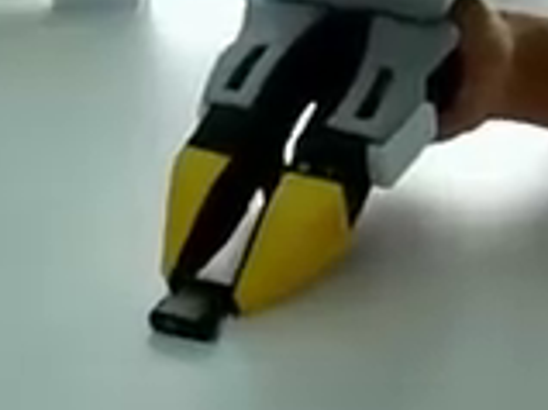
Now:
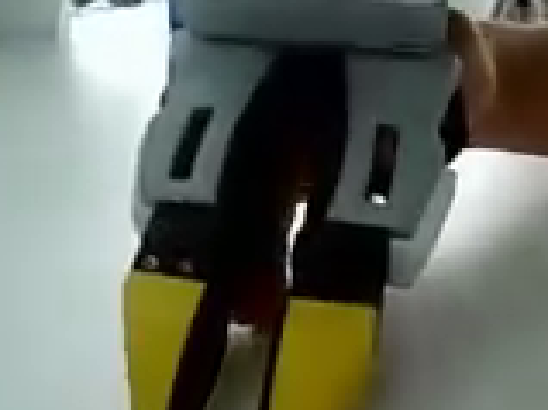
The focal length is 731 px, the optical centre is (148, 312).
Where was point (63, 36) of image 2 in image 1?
[143, 6]
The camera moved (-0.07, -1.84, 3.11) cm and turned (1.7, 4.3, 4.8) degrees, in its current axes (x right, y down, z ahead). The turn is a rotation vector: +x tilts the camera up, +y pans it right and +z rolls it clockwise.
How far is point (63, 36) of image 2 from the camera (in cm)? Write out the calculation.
In image 1: (143, 6)
Lens distortion: too large to triangulate
Estimated depth ≈ 86.3 cm
